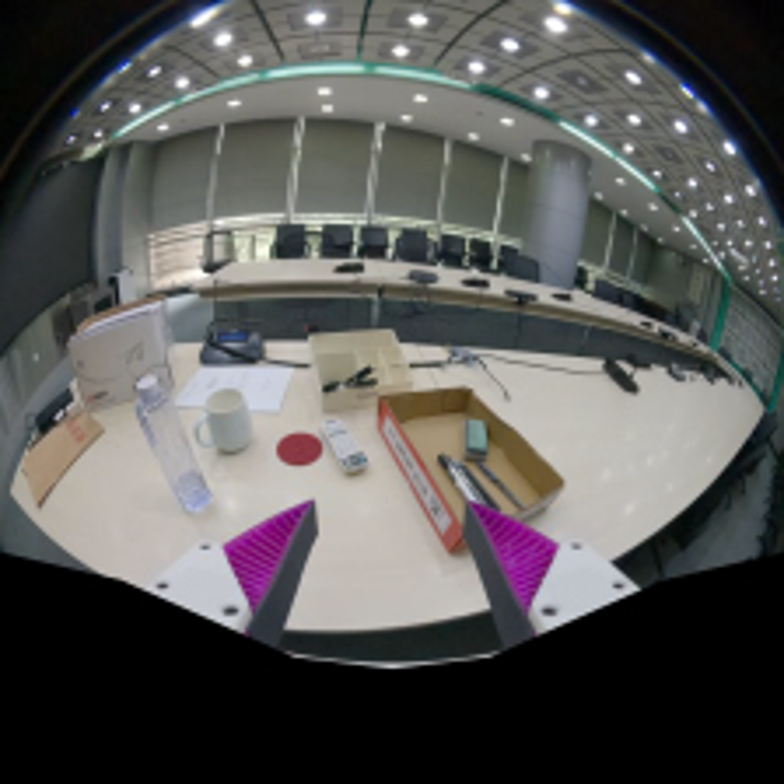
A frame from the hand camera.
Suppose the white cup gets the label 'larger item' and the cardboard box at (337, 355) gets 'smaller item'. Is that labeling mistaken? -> yes
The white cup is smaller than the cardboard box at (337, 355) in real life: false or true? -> true
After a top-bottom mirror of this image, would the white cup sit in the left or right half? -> left
